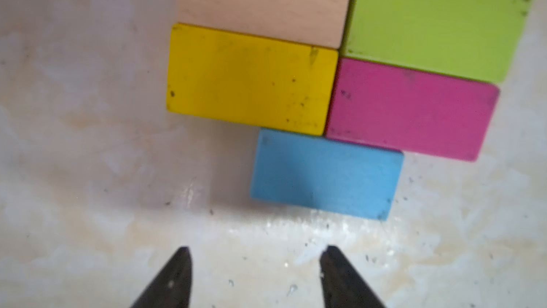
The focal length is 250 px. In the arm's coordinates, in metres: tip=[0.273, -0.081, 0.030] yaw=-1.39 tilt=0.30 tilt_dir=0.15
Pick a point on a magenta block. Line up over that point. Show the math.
Magenta block: at (398, 108)
Going straight down, the gripper lands at: (255, 226)
Offset right in the image ~ 0.054 m
Offset up in the image ~ 0.054 m
Image right, in the arm's axes = (cos(yaw), sin(yaw)) = (cos(-1.39), sin(-1.39)) = (0.180, -0.984)
Image up, in the arm's axes = (-sin(yaw), cos(yaw)) = (0.984, 0.180)
Move = offset right * image right + offset up * image up = 0.054 * (0.180, -0.984) + 0.054 * (0.984, 0.180) = (0.063, -0.043) m
Goal = tip + move = (0.273, -0.081) + (0.063, -0.043) = (0.336, -0.124) m
Length of the move = sqrt(0.063**2 + (-0.043)**2) = 0.076 m
Lined up before moving (within 0.02 m)? 0.076 >= 0.02, so no
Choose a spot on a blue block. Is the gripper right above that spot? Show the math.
Blue block: at (316, 172)
Going straight down, the gripper lands at: (255, 226)
Offset right in the image ~ 0.025 m
Offset up in the image ~ 0.030 m
Image right, in the arm's axes = (cos(yaw), sin(yaw)) = (cos(-1.39), sin(-1.39)) = (0.180, -0.984)
Image up, in the arm's axes = (-sin(yaw), cos(yaw)) = (0.984, 0.180)
Move = offset right * image right + offset up * image up = 0.025 * (0.180, -0.984) + 0.030 * (0.984, 0.180) = (0.034, -0.019) m
Goal = tip + move = (0.273, -0.081) + (0.034, -0.019) = (0.307, -0.100) m
Length of the move = sqrt(0.034**2 + (-0.019)**2) = 0.039 m
Lined up (within 0.02 m)? 0.039 >= 0.02, so no
